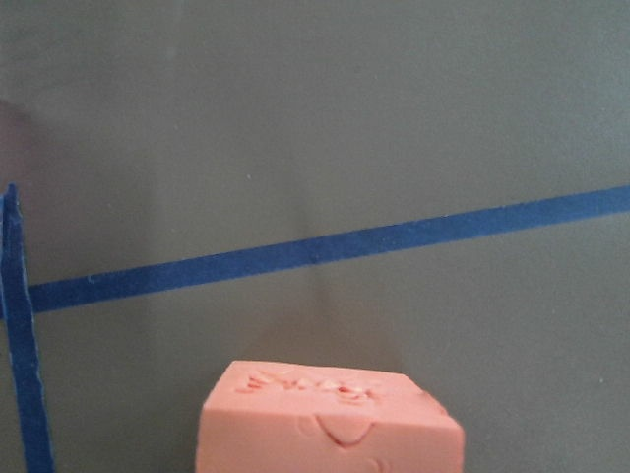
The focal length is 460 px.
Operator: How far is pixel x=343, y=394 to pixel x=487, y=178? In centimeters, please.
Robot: About 9.7 centimeters.
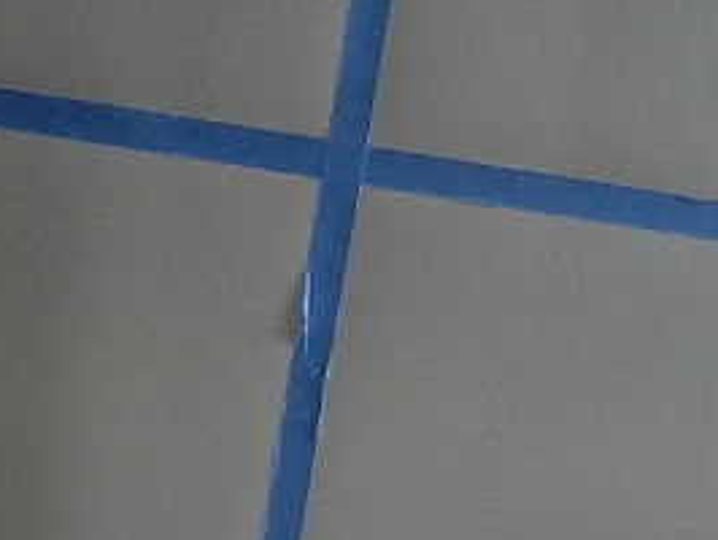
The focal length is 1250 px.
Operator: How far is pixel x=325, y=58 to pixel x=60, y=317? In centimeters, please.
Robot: About 9.3 centimeters.
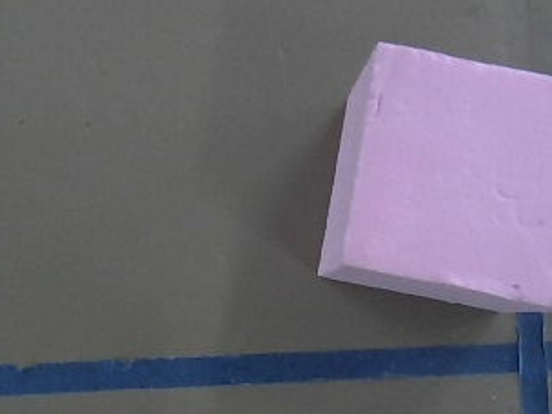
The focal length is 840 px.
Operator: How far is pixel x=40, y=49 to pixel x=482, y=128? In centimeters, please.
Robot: About 14.5 centimeters.
